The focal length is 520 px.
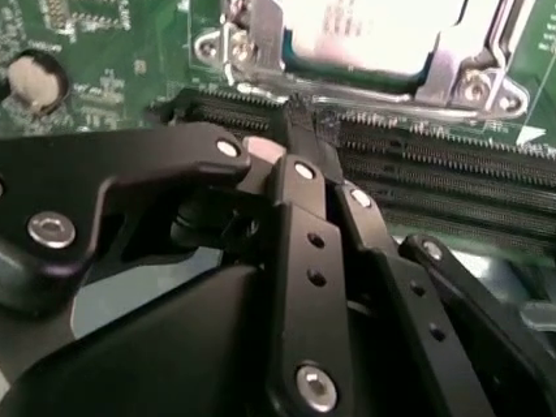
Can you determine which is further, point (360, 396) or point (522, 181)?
point (522, 181)

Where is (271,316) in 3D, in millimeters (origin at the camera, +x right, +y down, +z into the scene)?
(-1, 15, 73)

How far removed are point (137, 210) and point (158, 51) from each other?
92 mm

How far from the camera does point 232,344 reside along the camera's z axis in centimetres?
7.4

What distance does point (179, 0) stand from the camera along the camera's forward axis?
0.155 metres

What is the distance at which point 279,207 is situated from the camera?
0.099 meters

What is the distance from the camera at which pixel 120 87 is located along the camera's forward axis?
182mm

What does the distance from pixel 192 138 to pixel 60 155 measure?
31 mm

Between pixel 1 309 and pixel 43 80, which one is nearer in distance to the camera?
pixel 1 309

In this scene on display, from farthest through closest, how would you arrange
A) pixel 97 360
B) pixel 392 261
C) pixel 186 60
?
1. pixel 186 60
2. pixel 392 261
3. pixel 97 360

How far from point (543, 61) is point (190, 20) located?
104mm

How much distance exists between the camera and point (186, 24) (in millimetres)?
160

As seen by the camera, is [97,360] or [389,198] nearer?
[97,360]

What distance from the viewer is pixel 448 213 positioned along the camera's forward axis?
0.183 metres

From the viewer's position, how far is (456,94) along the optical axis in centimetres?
14.9

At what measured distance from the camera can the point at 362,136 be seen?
0.560 feet

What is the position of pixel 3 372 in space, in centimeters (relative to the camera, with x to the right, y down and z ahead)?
(-3.3, 2.0, 6.2)

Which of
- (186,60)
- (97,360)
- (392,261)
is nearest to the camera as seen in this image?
(97,360)

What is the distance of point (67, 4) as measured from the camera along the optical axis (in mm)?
165

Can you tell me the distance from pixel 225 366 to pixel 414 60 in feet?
0.349

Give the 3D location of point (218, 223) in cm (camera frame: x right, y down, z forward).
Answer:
(-1.3, 0.3, 11.0)

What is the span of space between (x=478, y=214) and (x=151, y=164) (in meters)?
0.126
